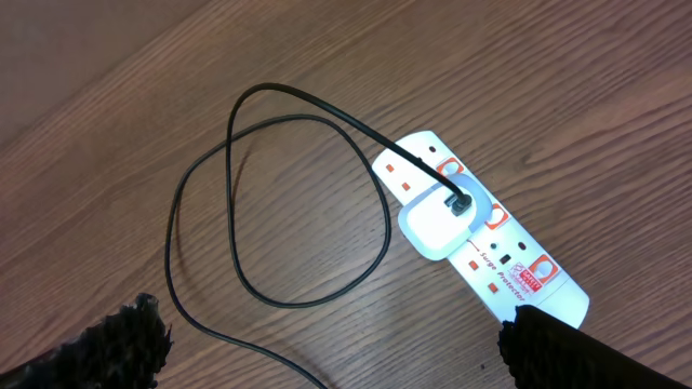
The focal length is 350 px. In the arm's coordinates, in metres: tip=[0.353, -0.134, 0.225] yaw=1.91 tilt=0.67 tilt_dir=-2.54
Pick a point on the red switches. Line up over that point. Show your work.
Red switches: at (497, 214)
Where the gripper would land: (395, 285)
Gap right in the picture: about 0.086 m
Gap up in the picture: about 0.059 m
Picture right, in the arm's axes = (cos(yaw), sin(yaw)) = (cos(1.91), sin(1.91)) = (-0.333, 0.943)
Picture up, in the arm's axes = (-sin(yaw), cos(yaw)) = (-0.943, -0.333)
Move = gap right * picture right + gap up * picture up = 0.086 * (-0.333, 0.943) + 0.059 * (-0.943, -0.333) = (-0.084, 0.061) m
New position = tip + move = (0.353, -0.134) + (-0.084, 0.061) = (0.269, -0.073) m
Distance to move = sqrt((-0.084)^2 + 0.061^2) = 0.104 m
Lined up before moving (within 0.02 m)? 0.104 >= 0.02, so no
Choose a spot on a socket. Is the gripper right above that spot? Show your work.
Socket: at (508, 254)
Where the gripper would land: (395, 285)
Gap right in the picture: about 0.092 m
Gap up in the picture: about 0.026 m
Picture right, in the arm's axes = (cos(yaw), sin(yaw)) = (cos(1.91), sin(1.91)) = (-0.333, 0.943)
Picture up, in the arm's axes = (-sin(yaw), cos(yaw)) = (-0.943, -0.333)
Move = gap right * picture right + gap up * picture up = 0.092 * (-0.333, 0.943) + 0.026 * (-0.943, -0.333) = (-0.055, 0.078) m
New position = tip + move = (0.353, -0.134) + (-0.055, 0.078) = (0.298, -0.056) m
Distance to move = sqrt((-0.055)^2 + 0.078^2) = 0.095 m
Lined up (within 0.02 m)? 0.095 >= 0.02, so no
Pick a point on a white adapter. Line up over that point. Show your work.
White adapter: at (433, 229)
Where the gripper would land: (395, 285)
Gap right in the picture: about 0.032 m
Gap up in the picture: about 0.044 m
Picture right, in the arm's axes = (cos(yaw), sin(yaw)) = (cos(1.91), sin(1.91)) = (-0.333, 0.943)
Picture up, in the arm's axes = (-sin(yaw), cos(yaw)) = (-0.943, -0.333)
Move = gap right * picture right + gap up * picture up = 0.032 * (-0.333, 0.943) + 0.044 * (-0.943, -0.333) = (-0.052, 0.016) m
New position = tip + move = (0.353, -0.134) + (-0.052, 0.016) = (0.301, -0.118) m
Distance to move = sqrt((-0.052)^2 + 0.016^2) = 0.054 m
Lined up before moving (within 0.02 m)? 0.054 >= 0.02, so no
